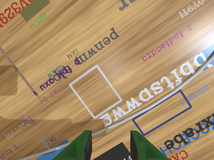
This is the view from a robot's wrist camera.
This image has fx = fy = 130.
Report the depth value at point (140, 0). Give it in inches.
~4.7 inches
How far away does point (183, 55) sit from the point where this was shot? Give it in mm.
~125 millimeters
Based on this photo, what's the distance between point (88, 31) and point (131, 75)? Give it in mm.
~60 millimeters
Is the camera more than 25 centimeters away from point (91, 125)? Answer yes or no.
no
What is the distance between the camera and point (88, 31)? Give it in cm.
~12.6 centimeters
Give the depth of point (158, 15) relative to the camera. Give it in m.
~0.121 meters
